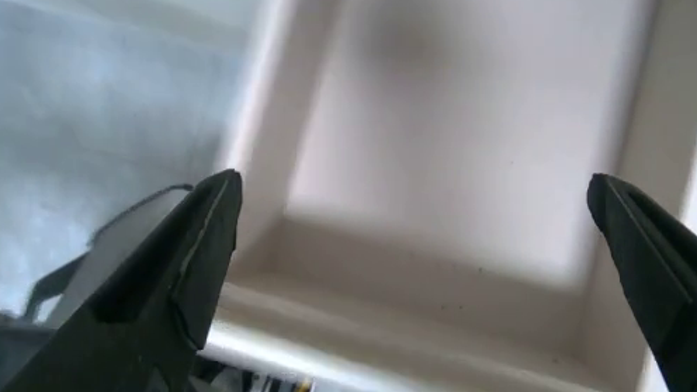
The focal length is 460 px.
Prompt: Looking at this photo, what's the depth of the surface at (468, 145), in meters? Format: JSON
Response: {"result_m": 0.446}

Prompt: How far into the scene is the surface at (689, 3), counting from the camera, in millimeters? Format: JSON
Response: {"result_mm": 359}

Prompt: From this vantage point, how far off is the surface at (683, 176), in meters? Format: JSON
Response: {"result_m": 0.309}

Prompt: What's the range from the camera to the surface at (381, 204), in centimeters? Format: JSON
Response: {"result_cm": 45.7}

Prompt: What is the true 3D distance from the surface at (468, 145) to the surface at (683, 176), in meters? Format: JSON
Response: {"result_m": 0.187}

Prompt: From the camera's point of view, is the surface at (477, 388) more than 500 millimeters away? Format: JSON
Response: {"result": false}

